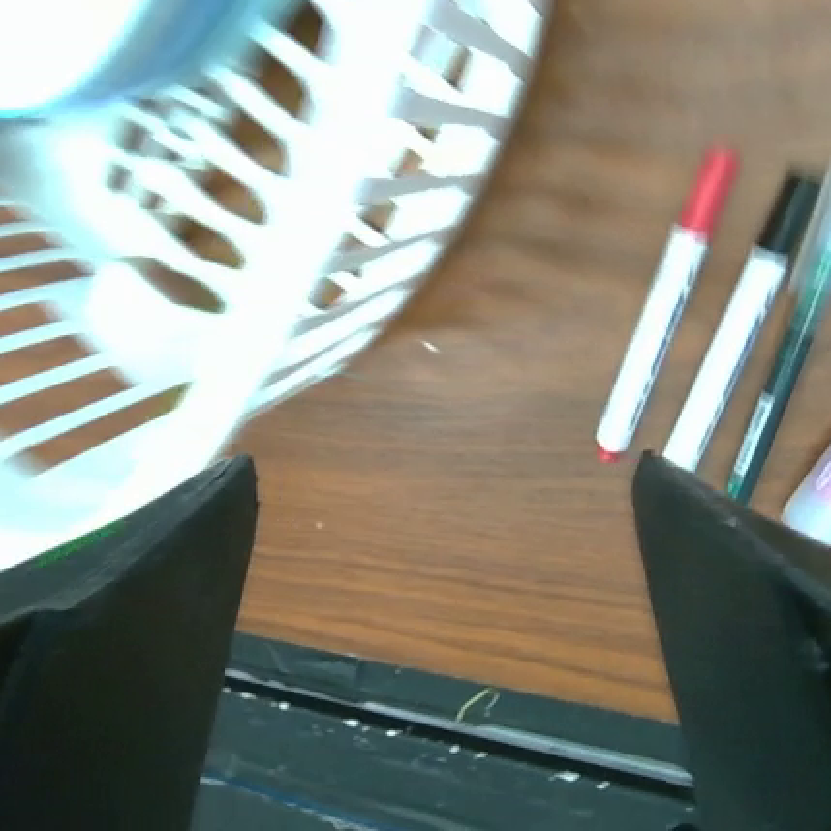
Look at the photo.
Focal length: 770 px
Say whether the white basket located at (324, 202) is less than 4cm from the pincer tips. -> no
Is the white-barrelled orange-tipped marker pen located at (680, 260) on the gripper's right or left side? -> right
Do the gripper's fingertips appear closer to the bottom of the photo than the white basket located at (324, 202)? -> yes
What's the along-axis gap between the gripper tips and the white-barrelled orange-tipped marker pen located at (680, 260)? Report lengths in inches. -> 5.0
